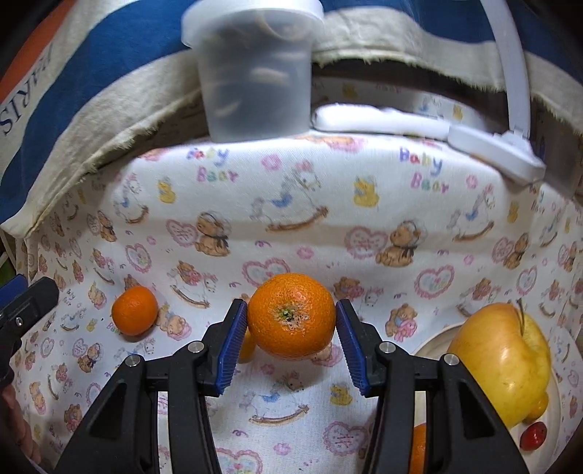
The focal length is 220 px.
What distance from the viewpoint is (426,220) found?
0.126 metres

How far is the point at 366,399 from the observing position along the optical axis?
0.411 ft

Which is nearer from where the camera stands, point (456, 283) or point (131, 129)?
point (131, 129)

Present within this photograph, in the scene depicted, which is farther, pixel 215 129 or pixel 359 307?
pixel 359 307

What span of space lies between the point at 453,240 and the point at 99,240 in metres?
0.329

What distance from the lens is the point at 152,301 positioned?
6.77 inches

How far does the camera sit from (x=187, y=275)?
0.179 metres

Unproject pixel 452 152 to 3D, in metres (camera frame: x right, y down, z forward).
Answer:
(0.115, -0.067, 0.119)

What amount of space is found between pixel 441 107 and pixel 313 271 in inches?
8.93

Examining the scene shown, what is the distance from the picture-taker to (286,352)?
10.1 centimetres

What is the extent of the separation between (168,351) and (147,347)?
0.024m

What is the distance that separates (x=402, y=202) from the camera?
0.123 m

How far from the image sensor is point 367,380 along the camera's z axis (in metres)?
0.061

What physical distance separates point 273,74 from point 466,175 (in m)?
0.138

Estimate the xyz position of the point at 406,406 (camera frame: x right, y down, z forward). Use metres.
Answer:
(0.032, 0.045, 0.044)

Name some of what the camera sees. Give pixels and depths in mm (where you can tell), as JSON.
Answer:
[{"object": "yellow apple", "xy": [503, 365]}, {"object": "tangerine", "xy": [292, 315], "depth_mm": 103}, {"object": "small red fruit", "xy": [534, 436]}, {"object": "lidded plastic tub", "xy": [255, 73], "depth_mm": 104}, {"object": "pale plate", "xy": [432, 345], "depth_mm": 130}]

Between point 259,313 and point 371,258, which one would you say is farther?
point 371,258

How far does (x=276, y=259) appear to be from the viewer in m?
0.156
